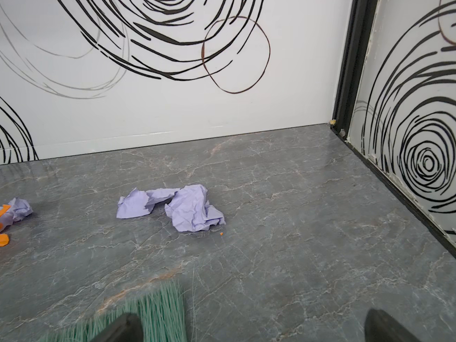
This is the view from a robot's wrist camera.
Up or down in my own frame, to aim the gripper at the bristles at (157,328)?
Down
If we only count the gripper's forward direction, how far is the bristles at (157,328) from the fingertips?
65 millimeters
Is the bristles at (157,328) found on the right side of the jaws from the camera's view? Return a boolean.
False
